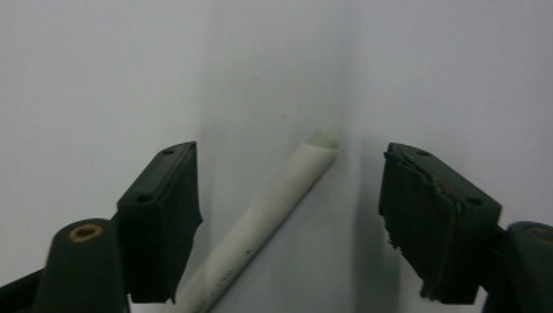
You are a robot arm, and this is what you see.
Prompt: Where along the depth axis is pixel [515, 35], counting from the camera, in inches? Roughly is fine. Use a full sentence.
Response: As far as I can tell, pixel [515, 35] is 5 in from the camera.

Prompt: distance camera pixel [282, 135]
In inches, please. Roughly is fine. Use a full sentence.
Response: From where the picture was taken, pixel [282, 135] is about 6 in away.

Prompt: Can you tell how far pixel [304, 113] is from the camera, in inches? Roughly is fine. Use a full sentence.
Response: The z-distance from the camera to pixel [304, 113] is 6 in.

